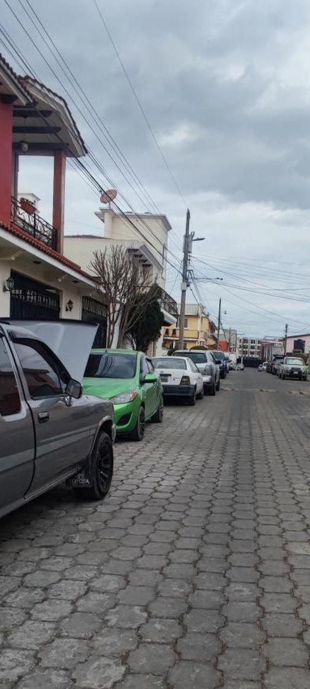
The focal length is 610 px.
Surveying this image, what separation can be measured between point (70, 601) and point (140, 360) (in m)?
7.38

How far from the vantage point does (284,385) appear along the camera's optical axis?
33.4 meters

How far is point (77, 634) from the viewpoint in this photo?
126 inches

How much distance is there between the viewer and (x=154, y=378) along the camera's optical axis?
10871 mm

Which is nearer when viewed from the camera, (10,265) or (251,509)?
(251,509)

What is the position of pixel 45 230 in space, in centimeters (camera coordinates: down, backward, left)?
(-326, -1882, 321)

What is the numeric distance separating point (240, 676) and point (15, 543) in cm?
250

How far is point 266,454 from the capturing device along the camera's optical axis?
9.51 meters

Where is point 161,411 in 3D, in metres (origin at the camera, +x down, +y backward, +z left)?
(1.56, -13.86, -0.16)

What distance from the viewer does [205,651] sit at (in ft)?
9.87

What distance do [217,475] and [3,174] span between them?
9673 millimetres

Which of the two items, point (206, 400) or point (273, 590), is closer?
point (273, 590)

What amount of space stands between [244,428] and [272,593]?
362 inches

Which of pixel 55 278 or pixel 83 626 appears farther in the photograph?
pixel 55 278

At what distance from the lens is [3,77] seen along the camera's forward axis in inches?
532

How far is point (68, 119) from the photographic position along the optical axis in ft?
57.2

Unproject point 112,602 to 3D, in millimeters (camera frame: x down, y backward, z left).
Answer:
(1595, -3616, 267)

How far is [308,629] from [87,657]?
1.26 meters

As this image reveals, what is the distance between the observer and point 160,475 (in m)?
7.49

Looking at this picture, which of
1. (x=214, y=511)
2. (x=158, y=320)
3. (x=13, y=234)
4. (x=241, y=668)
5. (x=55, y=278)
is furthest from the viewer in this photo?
(x=158, y=320)

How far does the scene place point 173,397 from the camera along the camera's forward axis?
1749 cm

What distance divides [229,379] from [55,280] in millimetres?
24780

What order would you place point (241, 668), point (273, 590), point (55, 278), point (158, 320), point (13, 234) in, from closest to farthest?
point (241, 668), point (273, 590), point (13, 234), point (55, 278), point (158, 320)
